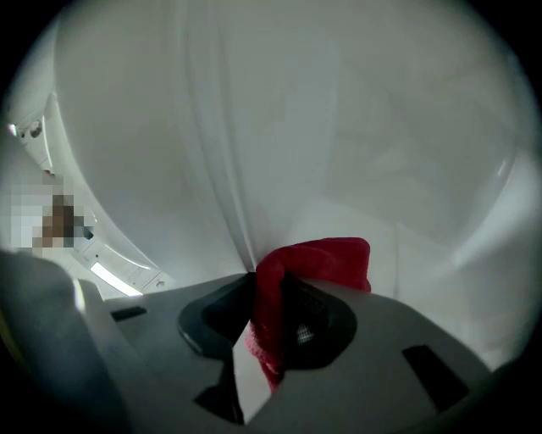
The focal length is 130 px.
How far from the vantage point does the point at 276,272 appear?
9.6cm

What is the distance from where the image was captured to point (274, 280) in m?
0.10

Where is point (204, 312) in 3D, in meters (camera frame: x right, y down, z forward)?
(-0.034, 0.051, 0.051)

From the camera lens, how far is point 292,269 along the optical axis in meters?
0.10

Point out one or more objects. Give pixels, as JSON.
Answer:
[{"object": "red cloth", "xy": [317, 267]}, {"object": "white inner cabinet wall", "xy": [340, 127]}]

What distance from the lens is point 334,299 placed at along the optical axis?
0.185 feet

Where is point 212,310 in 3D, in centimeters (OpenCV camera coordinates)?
(-3.2, 5.3, 5.5)

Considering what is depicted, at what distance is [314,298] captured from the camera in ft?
0.21

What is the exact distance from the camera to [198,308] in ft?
0.16

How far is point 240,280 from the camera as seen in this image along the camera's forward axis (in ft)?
0.28

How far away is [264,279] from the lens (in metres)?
0.09
